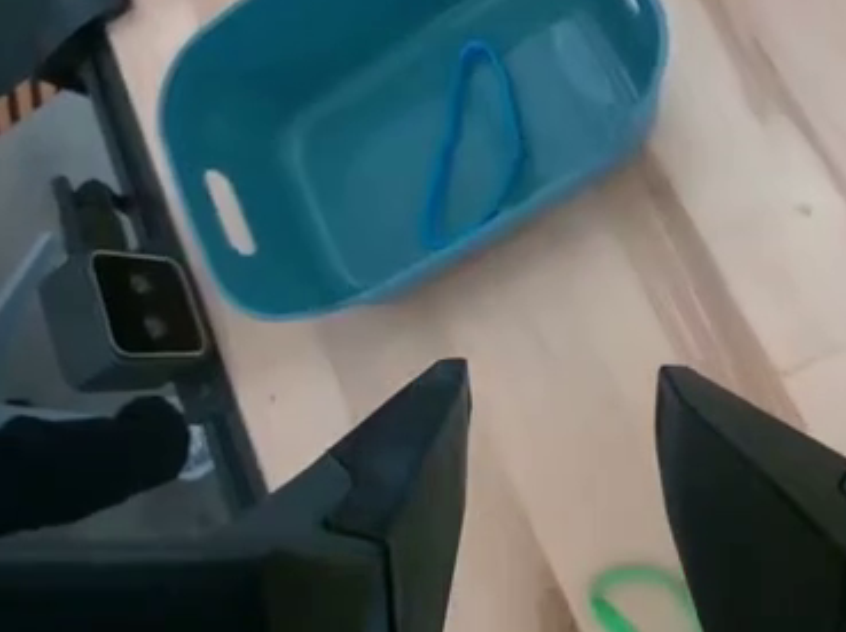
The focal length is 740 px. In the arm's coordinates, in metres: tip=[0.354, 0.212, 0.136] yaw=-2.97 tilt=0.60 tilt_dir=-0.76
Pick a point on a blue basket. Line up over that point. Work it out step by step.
Blue basket: pixel (361, 163)
Spot straight below the gripper: (694, 366)
Gap right in the image ≈ -0.121 m
Gap up in the image ≈ 0.076 m
Image right, in the arm's axes = (cos(yaw), sin(yaw)) = (cos(-2.97), sin(-2.97)) = (-0.985, -0.171)
Image up, in the arm's axes = (-sin(yaw), cos(yaw)) = (0.171, -0.985)
Move = gap right × image right + gap up × image up = -0.121 × (-0.985, -0.171) + 0.076 × (0.171, -0.985) = (0.132, -0.054) m
Goal = tip + move = (0.354, 0.212) + (0.132, -0.054) = (0.486, 0.158) m
Length of the move = √(0.132² + (-0.054)²) = 0.143 m
Lined up already (within 0.02 m)? 0.143 ≥ 0.02, so no
